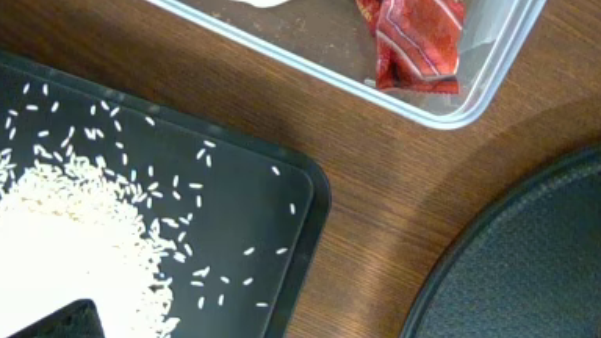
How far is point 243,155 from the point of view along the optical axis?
0.31 meters

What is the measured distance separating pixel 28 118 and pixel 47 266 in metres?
0.09

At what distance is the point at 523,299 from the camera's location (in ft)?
1.00

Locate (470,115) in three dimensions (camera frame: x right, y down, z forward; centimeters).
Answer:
(7.2, -2.3, 20.9)

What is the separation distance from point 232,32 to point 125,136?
3.47 inches

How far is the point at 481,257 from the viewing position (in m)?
0.30

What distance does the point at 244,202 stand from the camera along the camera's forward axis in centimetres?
31.1

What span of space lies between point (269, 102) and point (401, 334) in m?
0.16

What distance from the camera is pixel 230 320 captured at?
31.4 centimetres

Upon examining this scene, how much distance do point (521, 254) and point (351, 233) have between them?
0.350 feet

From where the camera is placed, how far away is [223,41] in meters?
0.31

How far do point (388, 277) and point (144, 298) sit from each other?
146 mm

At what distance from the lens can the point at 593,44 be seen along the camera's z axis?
0.30 m

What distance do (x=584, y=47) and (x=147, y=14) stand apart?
0.896ft

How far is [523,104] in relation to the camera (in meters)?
0.31

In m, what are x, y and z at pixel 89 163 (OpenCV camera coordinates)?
(-0.122, -0.004, 0.312)

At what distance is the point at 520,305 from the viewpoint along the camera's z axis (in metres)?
0.31

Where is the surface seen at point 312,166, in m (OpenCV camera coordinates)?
(0.008, -0.002, 0.307)
